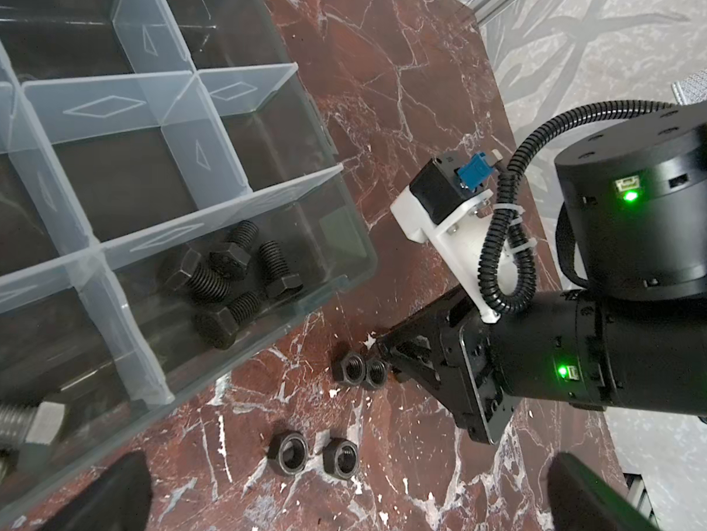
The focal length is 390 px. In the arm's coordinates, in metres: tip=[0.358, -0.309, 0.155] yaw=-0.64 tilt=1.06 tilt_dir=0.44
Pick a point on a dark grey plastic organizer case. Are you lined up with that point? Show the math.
Dark grey plastic organizer case: at (111, 167)
Where the gripper would land if lowered vertically: (159, 460)
Error right in the picture ≈ -0.051 m
Error up in the picture ≈ 0.133 m
Picture right, in the arm's axes = (cos(yaw), sin(yaw)) = (cos(-0.64), sin(-0.64)) = (0.802, -0.597)
Picture up, in the arm's axes = (-sin(yaw), cos(yaw)) = (0.597, 0.802)
Move = error right × picture right + error up × picture up = -0.051 × (0.802, -0.597) + 0.133 × (0.597, 0.802) = (0.038, 0.137) m
Goal = tip + move = (0.358, -0.309) + (0.038, 0.137) = (0.396, -0.172) m
Distance to move = √(0.038² + 0.137²) = 0.142 m
Lined up (within 0.02 m)? 0.142 ≥ 0.02, so no
